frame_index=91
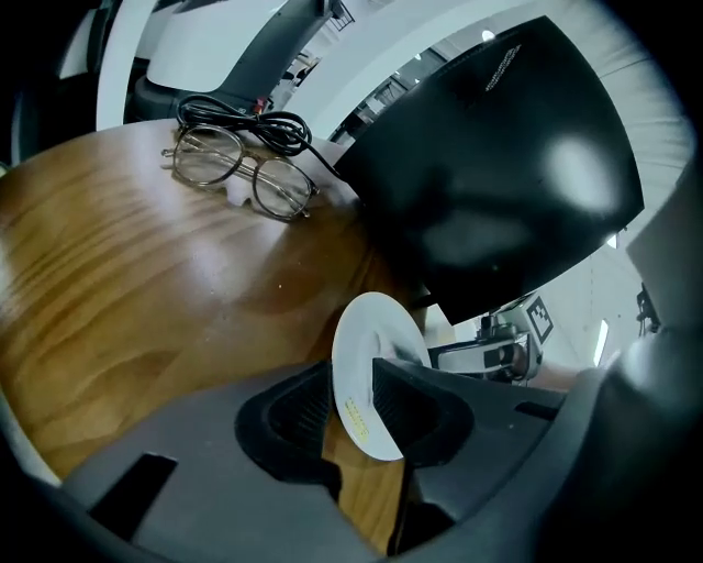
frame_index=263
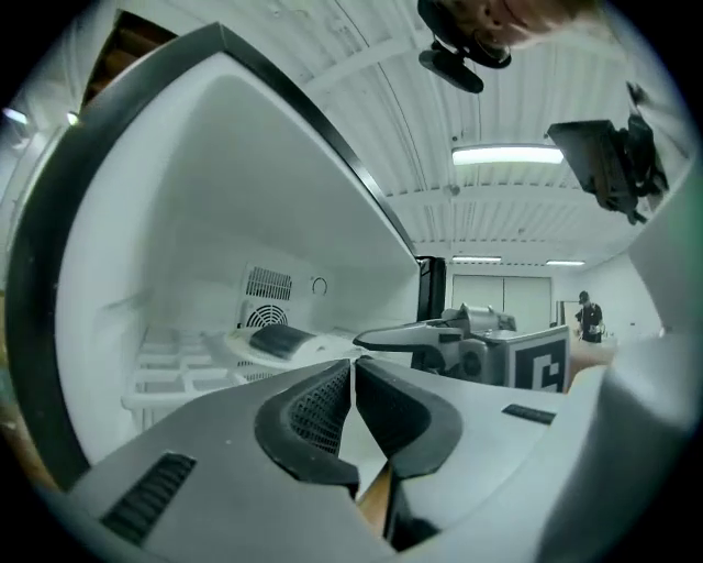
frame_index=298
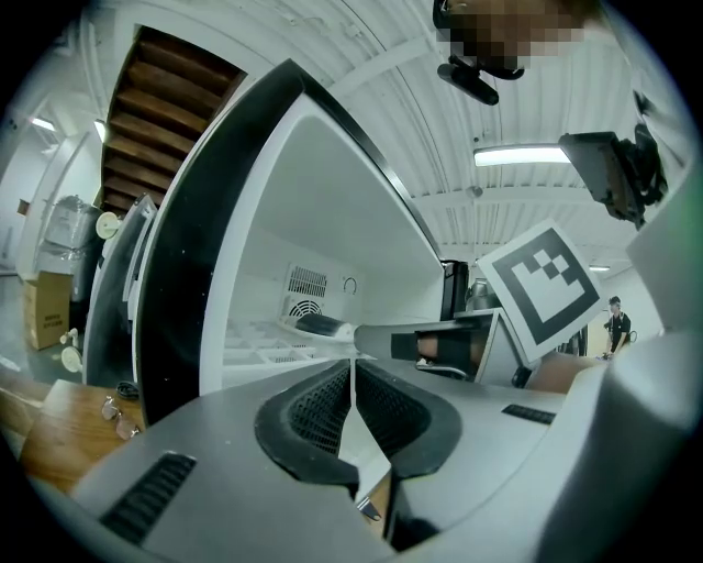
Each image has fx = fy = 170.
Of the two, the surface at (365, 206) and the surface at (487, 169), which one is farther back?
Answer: The surface at (487, 169).
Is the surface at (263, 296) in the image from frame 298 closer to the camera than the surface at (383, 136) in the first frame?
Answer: No.
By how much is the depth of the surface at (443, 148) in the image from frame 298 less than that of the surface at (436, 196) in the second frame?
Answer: 95.0 centimeters.
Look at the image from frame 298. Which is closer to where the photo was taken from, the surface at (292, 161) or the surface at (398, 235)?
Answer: The surface at (292, 161).
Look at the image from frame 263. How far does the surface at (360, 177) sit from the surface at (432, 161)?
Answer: 294.1 centimeters.
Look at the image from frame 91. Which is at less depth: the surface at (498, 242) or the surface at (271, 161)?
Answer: The surface at (271, 161).
